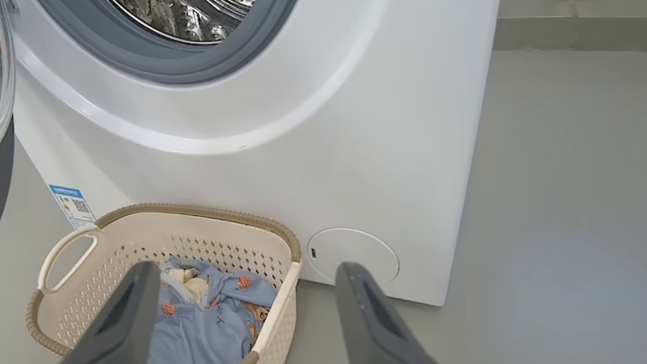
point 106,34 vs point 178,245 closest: Point 106,34
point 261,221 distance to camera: 51.1 centimetres
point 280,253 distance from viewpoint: 50.7 centimetres
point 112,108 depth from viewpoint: 49.7 centimetres
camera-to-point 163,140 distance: 49.8 centimetres
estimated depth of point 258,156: 46.5 centimetres
